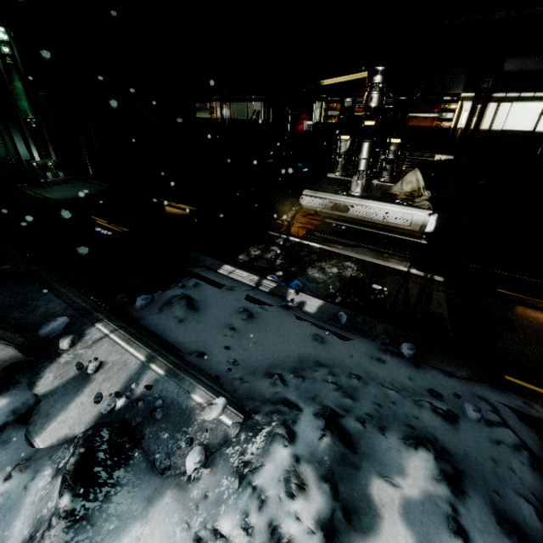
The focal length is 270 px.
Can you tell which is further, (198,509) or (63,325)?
(63,325)

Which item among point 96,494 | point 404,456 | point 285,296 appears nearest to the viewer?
point 96,494

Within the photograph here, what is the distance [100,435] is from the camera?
1371mm

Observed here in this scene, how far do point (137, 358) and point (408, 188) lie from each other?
6.53 m

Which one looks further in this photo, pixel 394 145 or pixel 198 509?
pixel 394 145

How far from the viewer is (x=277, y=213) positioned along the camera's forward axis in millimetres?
6176

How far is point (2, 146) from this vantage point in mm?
7672

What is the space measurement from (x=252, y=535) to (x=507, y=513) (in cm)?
135

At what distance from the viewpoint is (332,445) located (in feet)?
4.50

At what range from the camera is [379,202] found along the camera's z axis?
19.2ft

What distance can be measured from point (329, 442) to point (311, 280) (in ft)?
8.59

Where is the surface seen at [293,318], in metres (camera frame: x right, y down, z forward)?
(0.25, 0.54, 3.09)

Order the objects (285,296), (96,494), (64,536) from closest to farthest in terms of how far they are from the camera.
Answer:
(64,536) → (96,494) → (285,296)

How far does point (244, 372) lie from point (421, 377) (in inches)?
61.0

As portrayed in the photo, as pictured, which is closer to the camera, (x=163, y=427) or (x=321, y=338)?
(x=163, y=427)

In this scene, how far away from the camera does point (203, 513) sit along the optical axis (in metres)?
1.16

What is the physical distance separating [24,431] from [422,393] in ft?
8.91

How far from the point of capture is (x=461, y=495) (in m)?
1.32

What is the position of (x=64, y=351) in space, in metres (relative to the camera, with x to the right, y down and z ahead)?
(-1.57, 0.61, 2.06)

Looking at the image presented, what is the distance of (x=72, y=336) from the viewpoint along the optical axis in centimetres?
213

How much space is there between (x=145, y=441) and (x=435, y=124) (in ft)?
25.7

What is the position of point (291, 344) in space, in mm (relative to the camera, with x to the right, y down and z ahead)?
(200, 726, 2717)

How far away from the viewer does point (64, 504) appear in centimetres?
110
